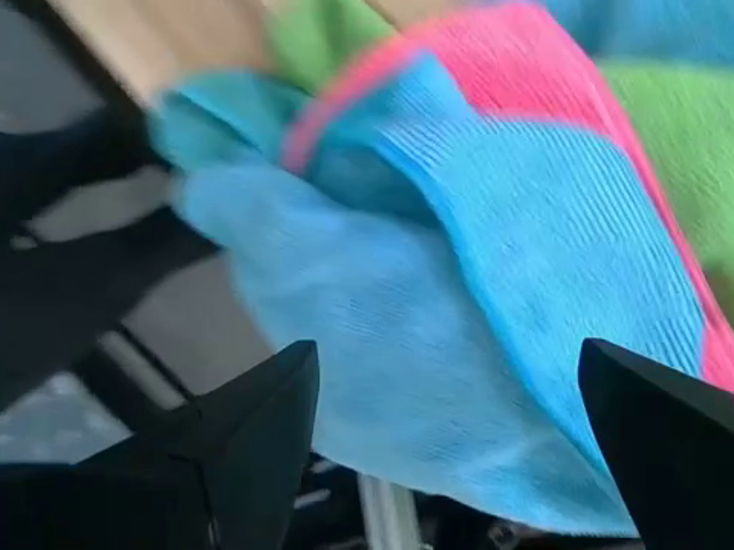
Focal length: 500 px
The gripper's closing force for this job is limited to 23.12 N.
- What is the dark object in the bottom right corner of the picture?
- It is one of the gripper's fingers.
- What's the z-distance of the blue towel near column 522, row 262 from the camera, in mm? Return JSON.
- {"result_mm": 134}
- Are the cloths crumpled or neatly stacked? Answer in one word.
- Crumpled
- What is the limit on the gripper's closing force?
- The closing force is limited to 23.12 N.
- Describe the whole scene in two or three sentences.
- Several brightly coloured cloths in blue, pink and green lie in a loose pile, partly on a light wood-coloured surface. Two dark gripper fingers reach in from the bottom corners of the view. On the left there are blurry black and grey shapes in the background.
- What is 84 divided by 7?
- It is 12
